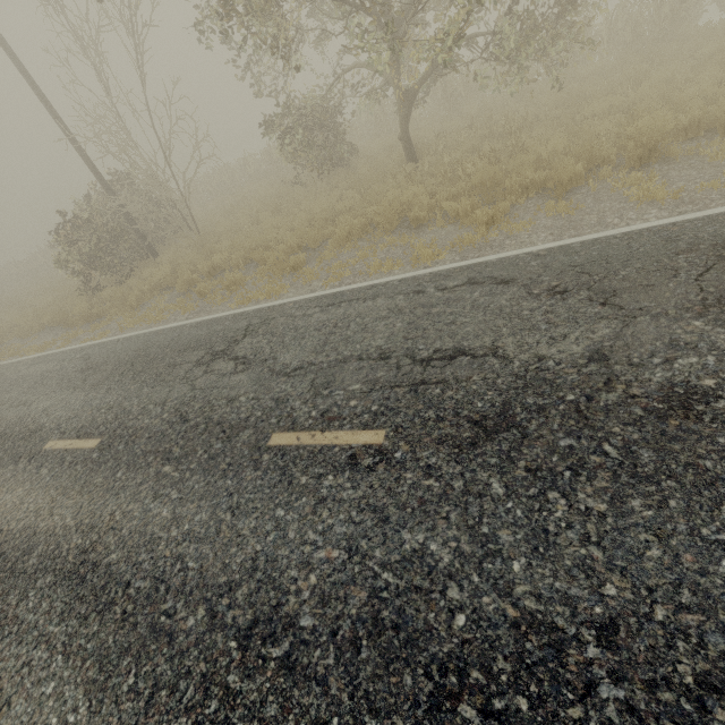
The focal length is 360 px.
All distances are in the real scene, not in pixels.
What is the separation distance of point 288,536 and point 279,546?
0.37 ft

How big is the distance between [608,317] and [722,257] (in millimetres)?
1500

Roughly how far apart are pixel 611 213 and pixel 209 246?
1204 cm

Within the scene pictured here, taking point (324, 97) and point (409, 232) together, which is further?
point (324, 97)

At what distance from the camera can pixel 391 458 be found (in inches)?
142

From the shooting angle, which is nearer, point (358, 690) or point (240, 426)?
point (358, 690)

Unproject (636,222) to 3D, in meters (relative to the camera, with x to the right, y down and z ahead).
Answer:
(4.10, -2.10, 5.43)

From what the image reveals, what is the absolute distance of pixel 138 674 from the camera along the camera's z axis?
3014 mm

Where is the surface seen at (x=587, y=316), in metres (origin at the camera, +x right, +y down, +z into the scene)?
(2.54, -0.52, 4.09)

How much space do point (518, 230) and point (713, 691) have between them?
6.34m

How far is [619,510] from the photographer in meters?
2.59

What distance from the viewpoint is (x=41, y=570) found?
4.28m

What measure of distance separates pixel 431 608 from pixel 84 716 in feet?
9.79

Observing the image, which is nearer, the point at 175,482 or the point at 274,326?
the point at 175,482

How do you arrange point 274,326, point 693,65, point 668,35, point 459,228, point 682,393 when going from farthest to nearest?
point 668,35 > point 693,65 > point 459,228 > point 274,326 > point 682,393

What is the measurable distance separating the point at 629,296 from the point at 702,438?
77.3 inches

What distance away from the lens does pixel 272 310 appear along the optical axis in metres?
7.46

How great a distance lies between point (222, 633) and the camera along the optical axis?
9.82 feet

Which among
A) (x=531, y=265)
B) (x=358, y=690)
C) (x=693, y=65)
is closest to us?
(x=358, y=690)

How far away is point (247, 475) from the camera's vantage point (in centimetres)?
416

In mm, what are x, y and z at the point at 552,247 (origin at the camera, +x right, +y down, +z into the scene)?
(2889, -1751, 5520)

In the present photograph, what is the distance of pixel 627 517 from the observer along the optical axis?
254 cm

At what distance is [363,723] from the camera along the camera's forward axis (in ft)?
7.50
